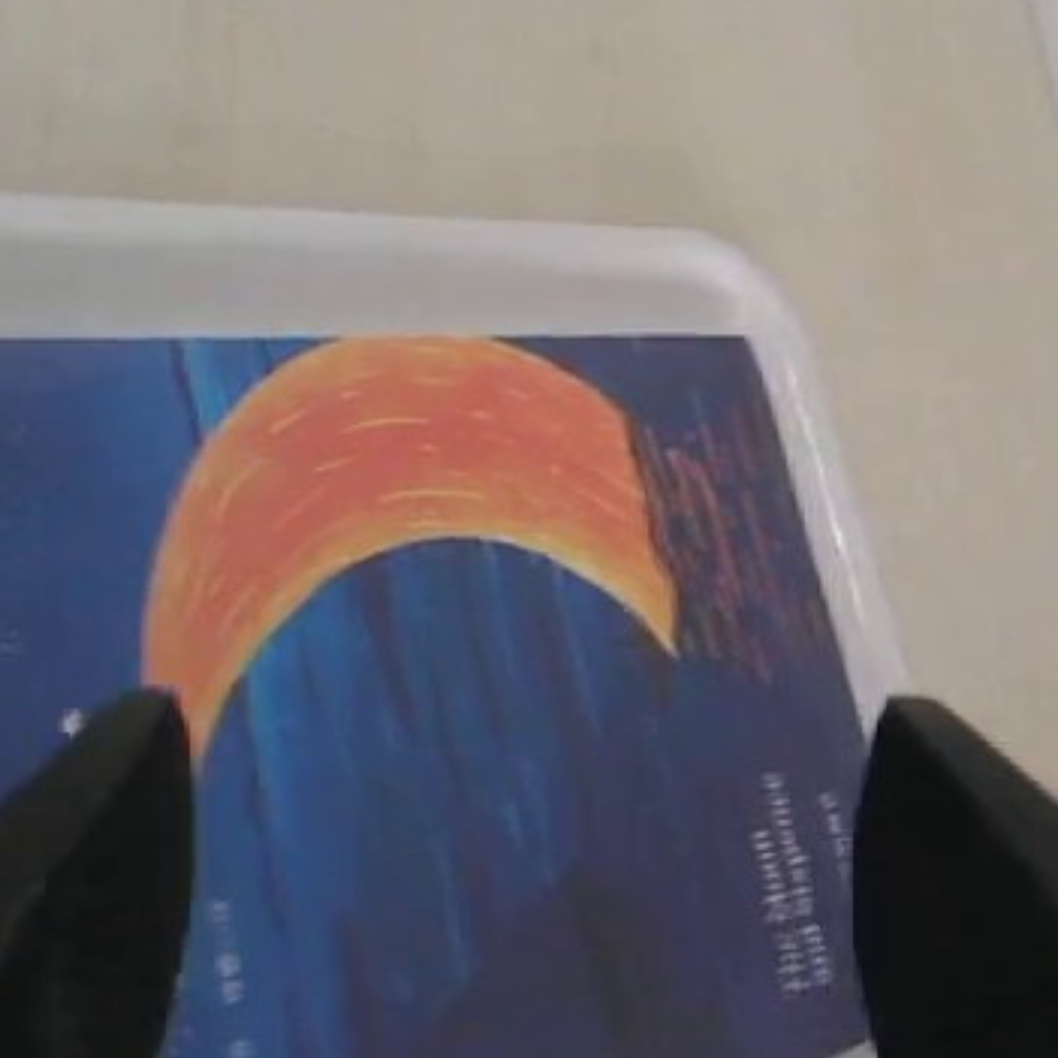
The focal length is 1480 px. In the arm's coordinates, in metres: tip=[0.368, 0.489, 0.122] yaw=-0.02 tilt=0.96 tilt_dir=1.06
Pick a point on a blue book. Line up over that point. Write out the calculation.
Blue book: pixel (474, 601)
Where the gripper would land: (62, 937)
Gap right in the image ≈ 0.064 m
Gap up in the image ≈ 0.060 m
Image right, in the arm's axes = (cos(yaw), sin(yaw)) = (cos(-0.02), sin(-0.02)) = (1.000, -0.020)
Image up, in the arm's axes = (-sin(yaw), cos(yaw)) = (0.020, 1.000)
Move = gap right × image right + gap up × image up = 0.064 × (1.000, -0.020) + 0.060 × (0.020, 1.000) = (0.065, 0.059) m
New position = tip + move = (0.368, 0.489) + (0.065, 0.059) = (0.433, 0.548) m
Length of the move = √(0.065² + 0.059²) = 0.088 m
Already lined up (within 0.02 m)? 0.088 ≥ 0.02, so no
